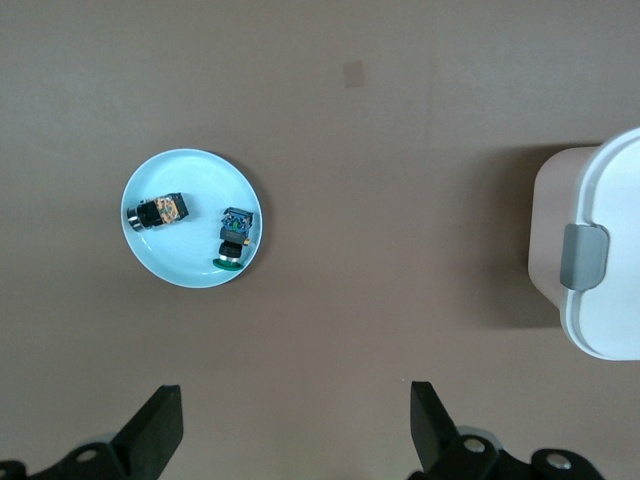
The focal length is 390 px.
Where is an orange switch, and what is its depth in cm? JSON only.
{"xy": [159, 212], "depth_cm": 49.0}
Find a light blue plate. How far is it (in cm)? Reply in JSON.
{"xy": [189, 265], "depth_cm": 53.4}
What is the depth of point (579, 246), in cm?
36.5
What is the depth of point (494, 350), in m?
0.56
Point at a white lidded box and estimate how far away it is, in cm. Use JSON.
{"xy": [600, 251], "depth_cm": 36.5}
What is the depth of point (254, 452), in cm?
61.5
